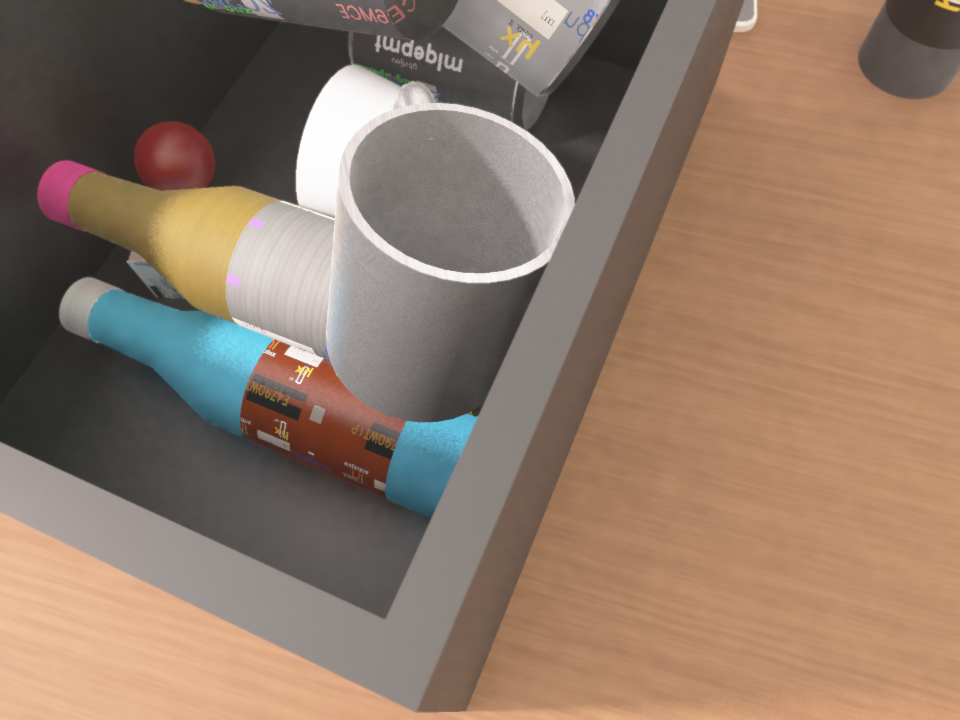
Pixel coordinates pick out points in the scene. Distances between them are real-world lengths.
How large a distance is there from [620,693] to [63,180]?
0.348 metres

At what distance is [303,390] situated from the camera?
343mm

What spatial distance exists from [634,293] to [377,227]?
0.670 feet

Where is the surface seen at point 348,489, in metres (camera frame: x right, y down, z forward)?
(-0.066, 0.065, 0.384)

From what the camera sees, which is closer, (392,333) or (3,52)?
(392,333)

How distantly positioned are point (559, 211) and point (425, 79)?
247 mm

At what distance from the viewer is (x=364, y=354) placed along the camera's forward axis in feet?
0.795

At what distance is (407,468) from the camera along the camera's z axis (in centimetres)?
33.3

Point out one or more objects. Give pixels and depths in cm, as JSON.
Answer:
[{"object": "ball", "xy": [174, 157], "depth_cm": 39.0}]

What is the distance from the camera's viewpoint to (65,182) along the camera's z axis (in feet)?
1.172

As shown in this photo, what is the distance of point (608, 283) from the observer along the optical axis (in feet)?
0.715

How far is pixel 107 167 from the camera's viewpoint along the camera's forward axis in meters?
0.420

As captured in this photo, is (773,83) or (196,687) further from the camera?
(773,83)

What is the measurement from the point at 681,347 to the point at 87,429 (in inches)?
12.51

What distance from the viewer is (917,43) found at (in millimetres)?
449

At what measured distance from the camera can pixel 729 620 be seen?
35.7cm

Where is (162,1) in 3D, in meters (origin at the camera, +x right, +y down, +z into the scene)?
(-0.171, -0.193, 0.414)

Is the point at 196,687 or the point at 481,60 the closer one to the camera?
the point at 196,687
